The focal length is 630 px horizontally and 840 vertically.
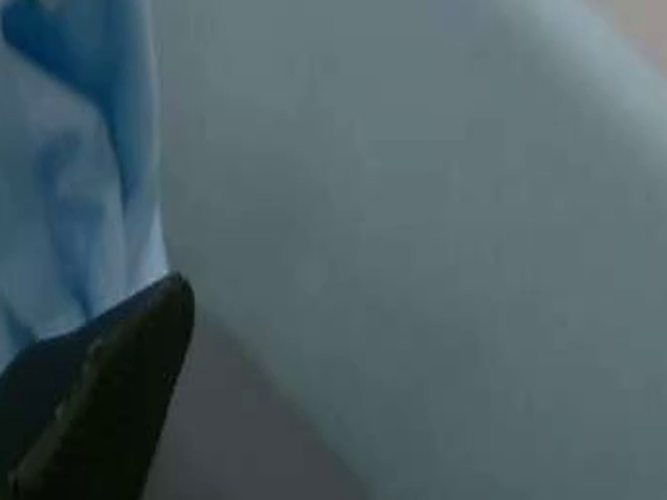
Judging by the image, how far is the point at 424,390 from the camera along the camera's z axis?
1.794 feet

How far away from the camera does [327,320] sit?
579 millimetres

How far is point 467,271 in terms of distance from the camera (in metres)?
0.525

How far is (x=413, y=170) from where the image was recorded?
0.539m

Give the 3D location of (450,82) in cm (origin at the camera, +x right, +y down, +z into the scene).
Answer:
(9.9, -10.5, 52.9)

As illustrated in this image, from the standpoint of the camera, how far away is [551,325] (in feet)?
1.646

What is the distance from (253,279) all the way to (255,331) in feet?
0.124

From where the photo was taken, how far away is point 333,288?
0.574 m

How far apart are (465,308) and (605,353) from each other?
117 millimetres

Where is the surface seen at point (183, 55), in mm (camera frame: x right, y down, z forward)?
(-138, -136, 613)

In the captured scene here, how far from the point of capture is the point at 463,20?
526 mm

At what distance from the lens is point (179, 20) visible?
61.2 cm

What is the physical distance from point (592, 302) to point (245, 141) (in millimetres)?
324

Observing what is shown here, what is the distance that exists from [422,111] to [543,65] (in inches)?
4.06

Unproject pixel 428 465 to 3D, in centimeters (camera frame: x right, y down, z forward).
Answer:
(8.5, 14.4, 55.0)

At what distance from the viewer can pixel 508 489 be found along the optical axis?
523 millimetres

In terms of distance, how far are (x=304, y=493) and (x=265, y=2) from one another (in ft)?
1.108

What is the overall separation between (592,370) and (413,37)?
0.838 feet
